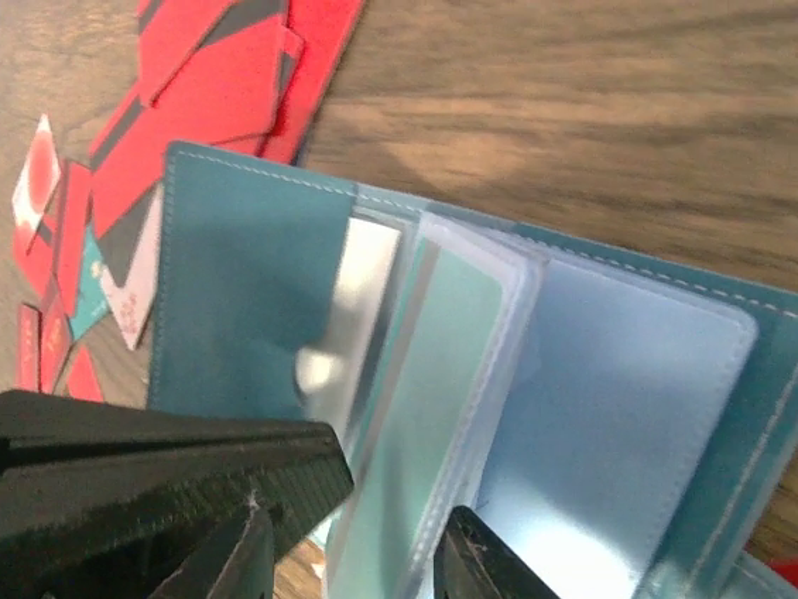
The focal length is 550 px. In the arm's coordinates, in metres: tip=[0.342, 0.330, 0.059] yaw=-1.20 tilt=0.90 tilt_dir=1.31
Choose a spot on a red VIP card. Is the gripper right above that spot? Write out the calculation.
Red VIP card: pixel (27, 318)
Spot straight below the gripper: (389, 526)
Gap right in the picture ≈ -0.364 m
Gap up in the picture ≈ 0.061 m
Picture right, in the arm's axes = (cos(yaw), sin(yaw)) = (cos(-1.20), sin(-1.20)) = (0.362, -0.932)
Picture up, in the arm's axes = (-sin(yaw), cos(yaw)) = (0.932, 0.362)
Move = gap right × picture right + gap up × picture up = -0.364 × (0.362, -0.932) + 0.061 × (0.932, 0.362) = (-0.075, 0.361) m
New position = tip + move = (0.342, 0.330) + (-0.075, 0.361) = (0.267, 0.691) m
Length of the move = √((-0.075)² + 0.361²) = 0.369 m
Lined up (within 0.02 m)? 0.369 ≥ 0.02, so no
